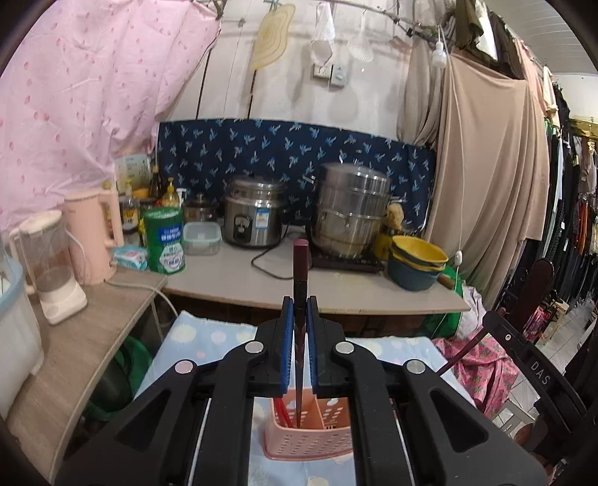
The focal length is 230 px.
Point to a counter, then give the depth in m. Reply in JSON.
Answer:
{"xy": [336, 291], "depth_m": 0.694}

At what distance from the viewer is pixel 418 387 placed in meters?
0.055

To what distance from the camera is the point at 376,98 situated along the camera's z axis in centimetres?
101.8

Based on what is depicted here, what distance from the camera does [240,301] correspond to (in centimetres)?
58.5

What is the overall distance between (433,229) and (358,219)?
57.7 cm

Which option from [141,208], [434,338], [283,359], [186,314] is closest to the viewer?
[283,359]

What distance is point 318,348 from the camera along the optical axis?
8.3cm

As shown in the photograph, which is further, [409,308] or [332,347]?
[409,308]

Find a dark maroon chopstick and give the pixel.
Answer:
(300, 269)

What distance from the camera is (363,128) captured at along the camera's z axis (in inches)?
42.52

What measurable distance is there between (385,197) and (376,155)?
385 mm

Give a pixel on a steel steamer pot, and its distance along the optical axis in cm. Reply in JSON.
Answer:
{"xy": [351, 209], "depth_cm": 73.9}

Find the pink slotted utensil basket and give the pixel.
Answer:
(310, 447)

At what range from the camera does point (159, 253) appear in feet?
1.881

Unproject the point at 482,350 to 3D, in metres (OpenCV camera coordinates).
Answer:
(0.782, 0.462, 0.670)

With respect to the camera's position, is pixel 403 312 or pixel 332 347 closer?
pixel 332 347

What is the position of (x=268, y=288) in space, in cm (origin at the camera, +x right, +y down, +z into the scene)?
(-9.1, 13.2, 65.7)

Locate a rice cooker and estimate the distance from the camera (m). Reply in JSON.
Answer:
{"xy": [254, 217], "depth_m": 0.813}

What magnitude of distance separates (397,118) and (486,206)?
69.8cm

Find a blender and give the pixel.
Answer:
(52,261)

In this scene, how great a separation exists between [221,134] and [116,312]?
876 millimetres

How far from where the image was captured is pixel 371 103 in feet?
3.378

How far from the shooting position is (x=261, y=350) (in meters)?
0.077
